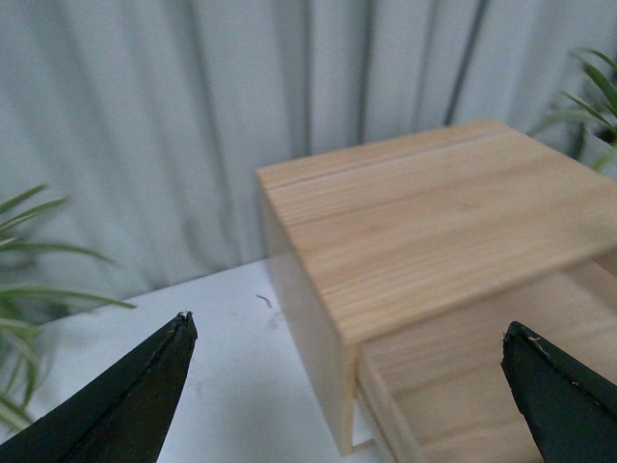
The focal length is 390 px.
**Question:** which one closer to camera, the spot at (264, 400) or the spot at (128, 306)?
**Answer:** The spot at (264, 400).

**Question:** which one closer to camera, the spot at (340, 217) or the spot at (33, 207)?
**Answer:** The spot at (340, 217).

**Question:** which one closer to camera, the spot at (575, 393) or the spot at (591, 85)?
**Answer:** The spot at (575, 393).

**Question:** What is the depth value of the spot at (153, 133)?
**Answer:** 17 inches.

